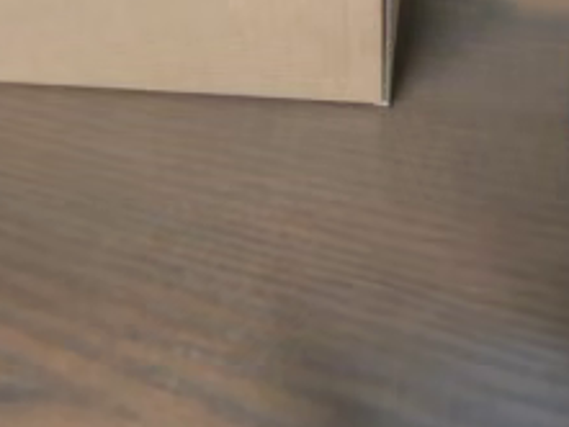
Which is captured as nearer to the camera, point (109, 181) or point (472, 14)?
point (109, 181)

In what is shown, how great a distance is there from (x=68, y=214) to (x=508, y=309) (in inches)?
5.43

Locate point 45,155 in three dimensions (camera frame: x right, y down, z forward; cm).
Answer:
(-8.1, -2.0, 28.3)

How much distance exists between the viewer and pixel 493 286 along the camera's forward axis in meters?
0.239

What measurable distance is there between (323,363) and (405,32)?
0.134 m

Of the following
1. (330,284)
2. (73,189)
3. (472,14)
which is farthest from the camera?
(472,14)

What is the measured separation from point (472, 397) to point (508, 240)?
51 millimetres

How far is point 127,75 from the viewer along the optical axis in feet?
0.940

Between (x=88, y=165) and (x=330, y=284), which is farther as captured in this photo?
(x=88, y=165)

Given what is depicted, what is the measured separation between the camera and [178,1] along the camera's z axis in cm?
24.9

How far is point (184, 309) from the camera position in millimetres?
243

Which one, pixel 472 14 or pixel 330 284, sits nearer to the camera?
pixel 330 284

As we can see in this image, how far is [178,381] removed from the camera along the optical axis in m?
0.231

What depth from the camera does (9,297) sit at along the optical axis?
252 millimetres

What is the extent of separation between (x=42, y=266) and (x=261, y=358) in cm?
7.5

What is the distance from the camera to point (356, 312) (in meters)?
0.238

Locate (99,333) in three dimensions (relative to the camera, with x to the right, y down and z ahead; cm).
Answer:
(-5.3, 3.4, 24.2)

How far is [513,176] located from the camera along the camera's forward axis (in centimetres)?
26.0

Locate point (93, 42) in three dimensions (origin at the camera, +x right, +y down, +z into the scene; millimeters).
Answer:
(-62, -56, 271)

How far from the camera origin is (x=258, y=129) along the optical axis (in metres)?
0.281

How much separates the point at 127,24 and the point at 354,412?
5.35 inches

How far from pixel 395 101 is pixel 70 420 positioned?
0.474 feet

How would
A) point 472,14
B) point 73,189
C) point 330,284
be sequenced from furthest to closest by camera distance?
point 472,14 > point 73,189 > point 330,284
